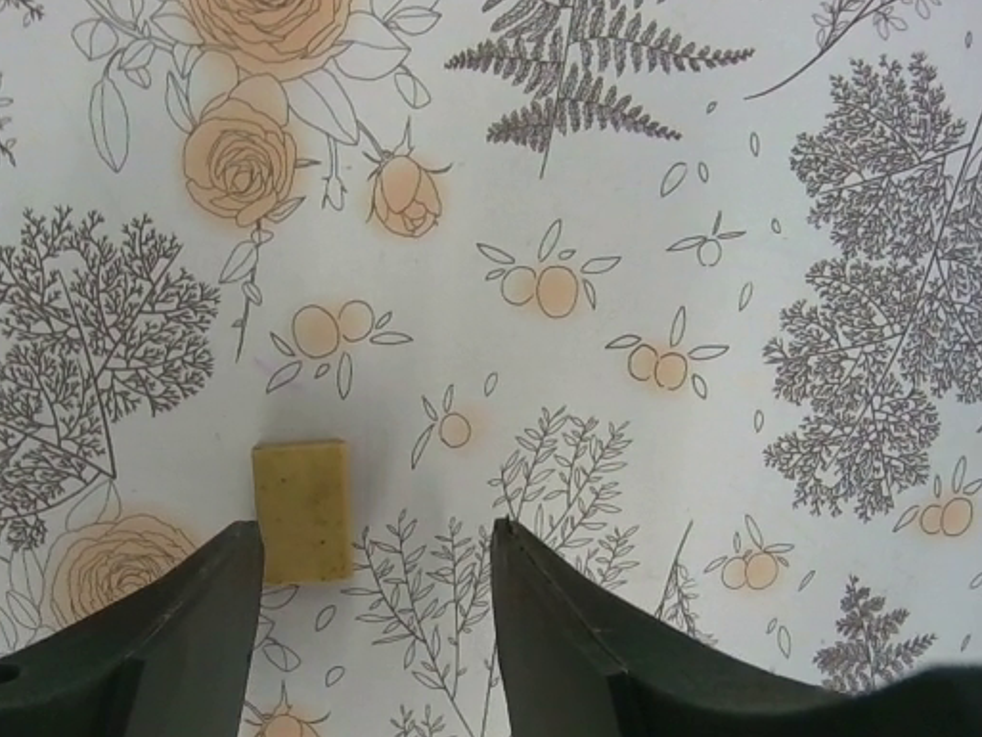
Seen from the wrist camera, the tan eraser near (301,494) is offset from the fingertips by 17 mm left.
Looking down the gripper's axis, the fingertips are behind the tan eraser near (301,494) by 21 mm.
